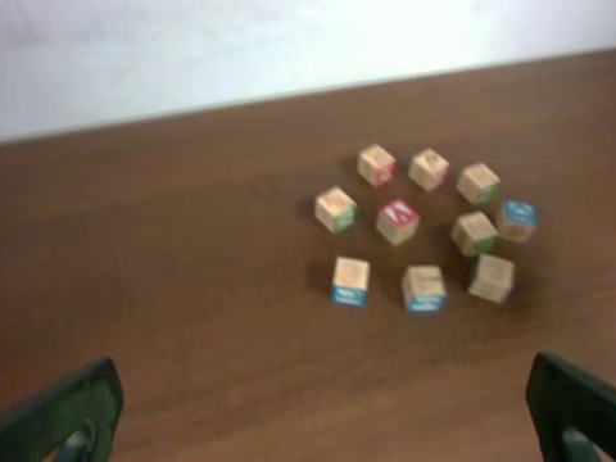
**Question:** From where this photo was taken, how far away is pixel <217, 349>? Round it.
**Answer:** 37 cm, roughly.

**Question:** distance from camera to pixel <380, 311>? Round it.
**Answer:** Roughly 39 cm from the viewpoint.

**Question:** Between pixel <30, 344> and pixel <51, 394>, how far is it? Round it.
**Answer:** roughly 37 cm

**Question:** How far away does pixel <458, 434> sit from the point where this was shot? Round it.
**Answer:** Its depth is about 33 cm.

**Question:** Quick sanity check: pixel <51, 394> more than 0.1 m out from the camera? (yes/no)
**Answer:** No.

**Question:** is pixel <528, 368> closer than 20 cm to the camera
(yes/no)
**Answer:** No.

